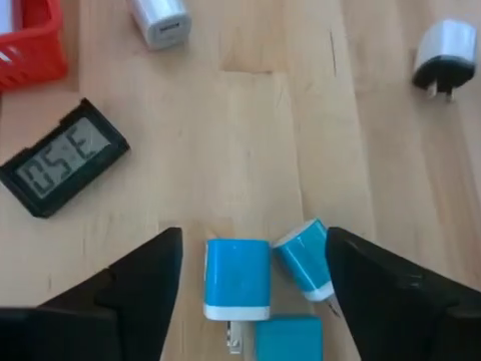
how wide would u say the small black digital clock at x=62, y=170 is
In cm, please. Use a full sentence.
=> Measured across, the small black digital clock at x=62, y=170 comes to 3.5 cm.
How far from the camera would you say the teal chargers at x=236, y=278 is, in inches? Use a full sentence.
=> The z-distance from the camera to the teal chargers at x=236, y=278 is 6.1 in.
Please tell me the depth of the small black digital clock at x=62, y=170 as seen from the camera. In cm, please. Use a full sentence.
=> Measured from the camera, the small black digital clock at x=62, y=170 is 17.5 cm away.
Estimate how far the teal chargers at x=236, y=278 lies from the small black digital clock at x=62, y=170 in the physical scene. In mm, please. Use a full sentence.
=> In the real scene, the small black digital clock at x=62, y=170 and the teal chargers at x=236, y=278 are separated by 109 mm, point to point.
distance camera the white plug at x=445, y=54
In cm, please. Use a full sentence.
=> Looking through the camera, the white plug at x=445, y=54 is about 20.3 cm away.
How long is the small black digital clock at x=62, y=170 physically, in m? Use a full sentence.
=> In real life, the small black digital clock at x=62, y=170 is about 0.062 m long.
